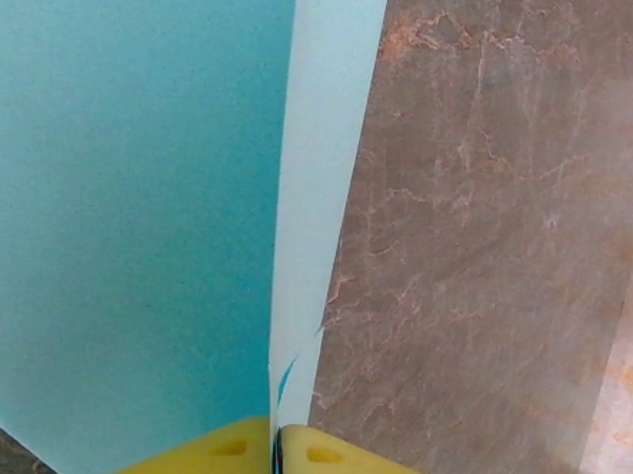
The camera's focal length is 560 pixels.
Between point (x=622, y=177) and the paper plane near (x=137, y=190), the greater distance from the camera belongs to point (x=622, y=177).
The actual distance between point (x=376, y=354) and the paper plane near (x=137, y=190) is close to 120 millimeters.
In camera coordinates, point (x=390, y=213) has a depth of 184 millimeters.
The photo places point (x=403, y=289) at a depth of 203 millimeters.
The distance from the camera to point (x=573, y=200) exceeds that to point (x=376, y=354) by 167 millimeters.
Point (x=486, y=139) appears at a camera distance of 234 millimeters.
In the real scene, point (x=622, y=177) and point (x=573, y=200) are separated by 141 millimeters, point to point.
